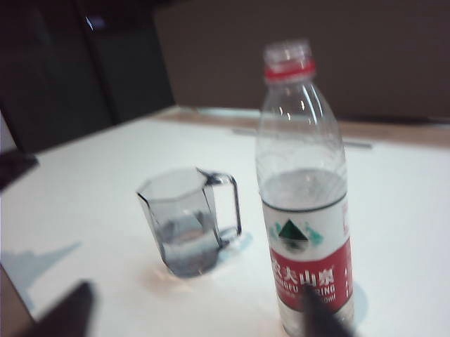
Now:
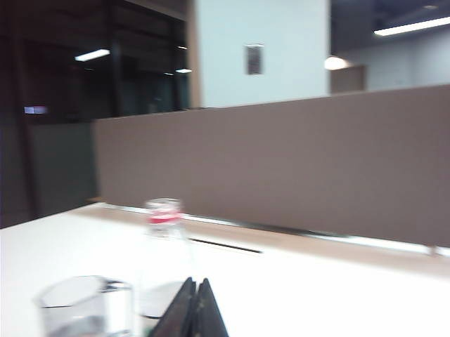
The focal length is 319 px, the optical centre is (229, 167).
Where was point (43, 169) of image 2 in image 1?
[117, 83]
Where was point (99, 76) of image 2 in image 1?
out of view
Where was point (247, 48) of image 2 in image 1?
out of view
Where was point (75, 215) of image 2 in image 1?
[154, 120]
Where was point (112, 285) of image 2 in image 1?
[215, 178]
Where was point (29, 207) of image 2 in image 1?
[111, 120]
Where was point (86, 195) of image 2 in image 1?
[159, 106]
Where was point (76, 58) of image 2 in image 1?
out of view
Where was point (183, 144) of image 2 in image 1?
[262, 26]
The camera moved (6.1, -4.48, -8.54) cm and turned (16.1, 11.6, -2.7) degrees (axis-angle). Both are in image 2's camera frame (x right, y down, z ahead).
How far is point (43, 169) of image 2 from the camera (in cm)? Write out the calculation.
Match in image 1: (117, 83)
Lens distortion: small
Without the rotation = (117, 83) rotated by (-16.1, -11.6, 2.7) degrees = (46, 164)
Parallax in y = 164 - 169 = -5 px, too small to triangulate
Depth by eye ≈ 300.3 cm
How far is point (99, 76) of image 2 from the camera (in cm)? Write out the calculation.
Match in image 1: out of view, so can't triangulate
Depth by eye ≈ 324.4 cm
